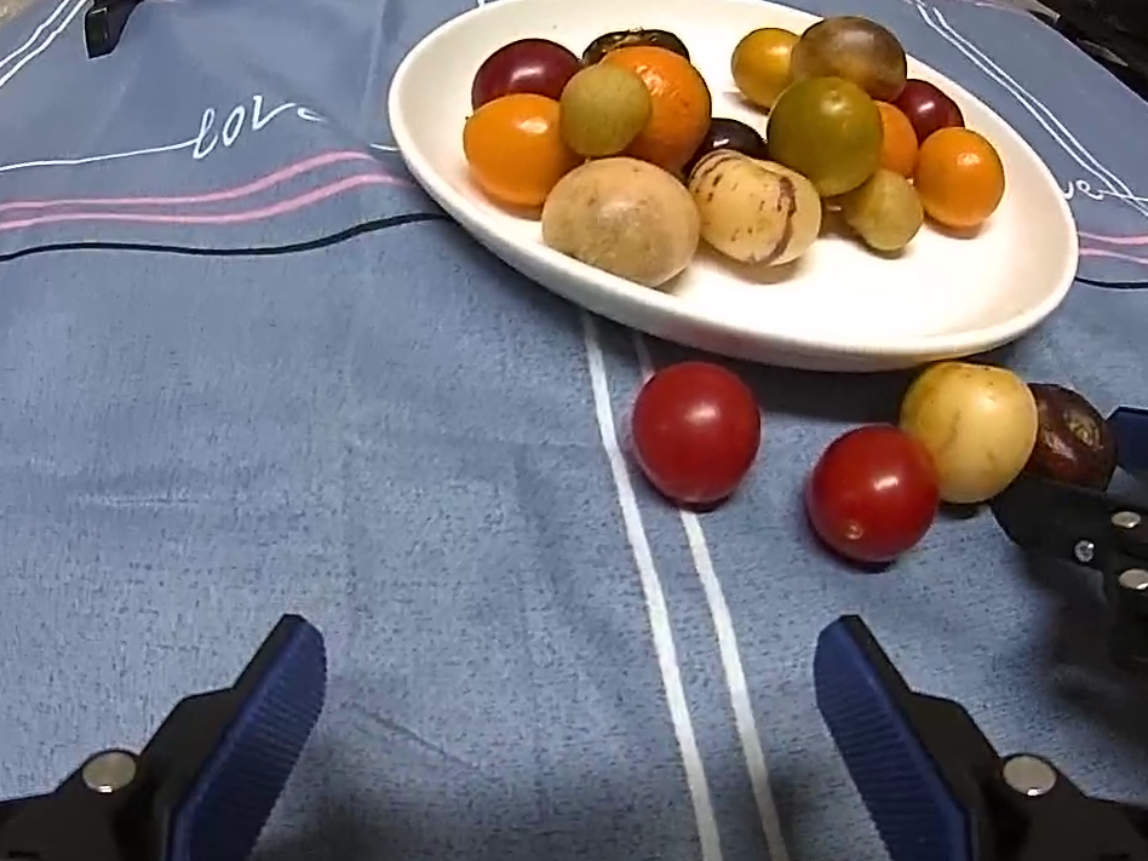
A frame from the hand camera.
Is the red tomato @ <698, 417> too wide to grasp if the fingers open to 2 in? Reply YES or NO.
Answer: NO.
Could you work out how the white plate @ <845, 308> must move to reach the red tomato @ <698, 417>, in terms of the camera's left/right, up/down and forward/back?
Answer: 2.3 in left, 1.4 in down, 2.2 in back.
